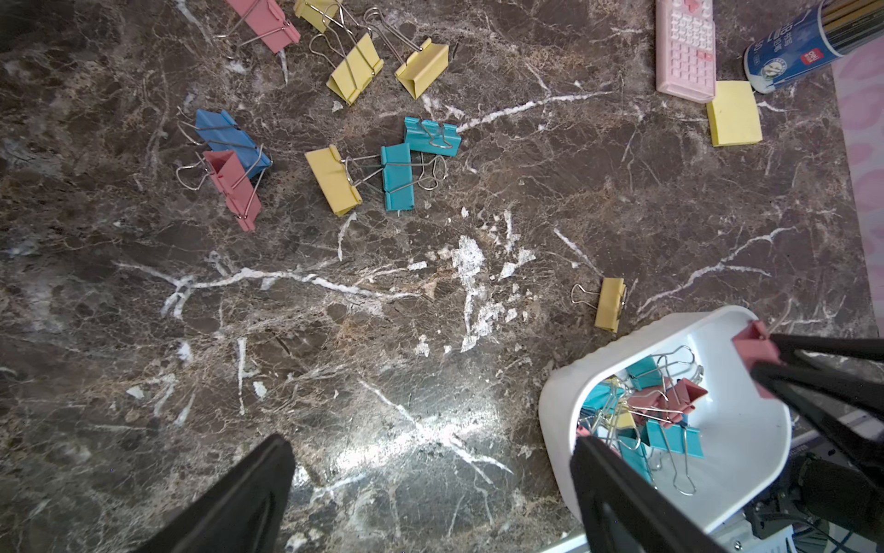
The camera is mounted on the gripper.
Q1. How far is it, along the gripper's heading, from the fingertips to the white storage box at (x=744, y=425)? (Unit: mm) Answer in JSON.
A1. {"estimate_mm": 167}

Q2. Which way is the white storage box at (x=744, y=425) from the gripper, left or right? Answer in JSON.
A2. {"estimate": "right"}

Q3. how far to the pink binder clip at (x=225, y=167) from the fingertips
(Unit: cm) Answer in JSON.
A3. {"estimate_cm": 21.3}

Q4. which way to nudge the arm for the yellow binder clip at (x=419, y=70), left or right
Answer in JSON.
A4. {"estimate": "left"}

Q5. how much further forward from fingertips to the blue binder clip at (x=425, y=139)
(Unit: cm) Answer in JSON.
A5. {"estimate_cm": 23.9}

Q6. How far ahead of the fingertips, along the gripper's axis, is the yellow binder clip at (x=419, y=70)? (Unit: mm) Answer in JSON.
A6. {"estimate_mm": 267}

